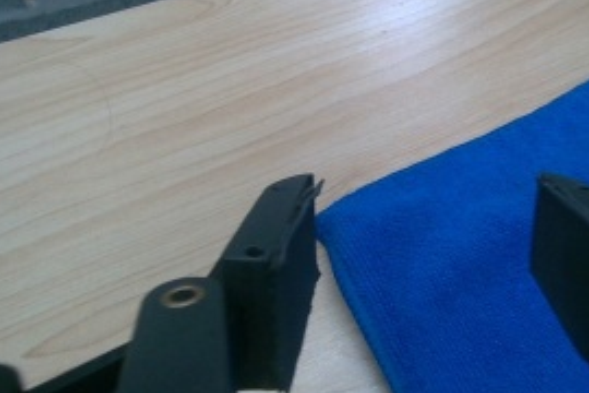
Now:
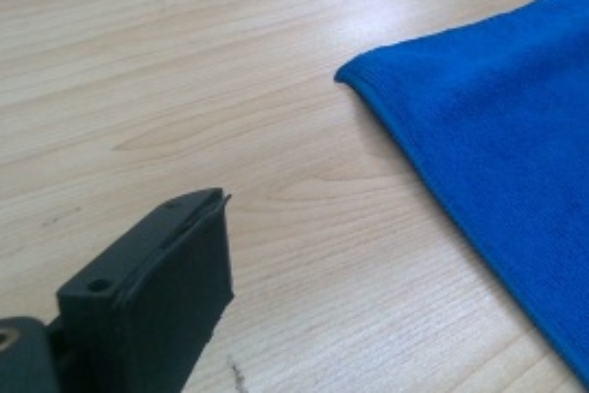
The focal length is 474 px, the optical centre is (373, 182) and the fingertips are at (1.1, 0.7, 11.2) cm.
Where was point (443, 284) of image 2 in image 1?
out of view
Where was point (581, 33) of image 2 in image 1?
out of view
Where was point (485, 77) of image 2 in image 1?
[492, 235]
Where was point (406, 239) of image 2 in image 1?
out of view
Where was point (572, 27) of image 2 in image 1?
out of view
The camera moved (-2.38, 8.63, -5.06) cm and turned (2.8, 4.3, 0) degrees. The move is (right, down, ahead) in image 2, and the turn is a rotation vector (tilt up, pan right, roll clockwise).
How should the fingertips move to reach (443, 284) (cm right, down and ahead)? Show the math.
Same point in image 1: out of view, so can't triangulate
Depth by eye ~ 18.9 cm
Right of the camera = (x - centre x) * depth / focal length = (443 - 373) * 18.9 / 474 = 2.8 cm
Down from the camera = (y - centre y) * depth / focal length = (284 - 182) * 18.9 / 474 = 4.1 cm
From the fingertips = (right, down, depth) - fingertips = (2.8, 4.1, 18.9) - (1.1, 0.7, 11.2) = (1.7, 3.4, 7.7) cm
Would the fingertips close on that exact spot? no
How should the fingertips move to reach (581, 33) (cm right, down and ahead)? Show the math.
Same point in image 1: out of view, so can't triangulate
Depth by eye ~ 29.0 cm
Right of the camera = (x - centre x) * depth / focal length = (581 - 373) * 29.0 / 474 = 12.7 cm
Down from the camera = (y - centre y) * depth / focal length = (33 - 182) * 29.0 / 474 = -9.1 cm
From the fingertips = (right, down, depth) - fingertips = (12.7, -9.1, 29.0) - (1.1, 0.7, 11.2) = (11.6, -9.8, 17.8) cm
Would the fingertips close on that exact spot? no
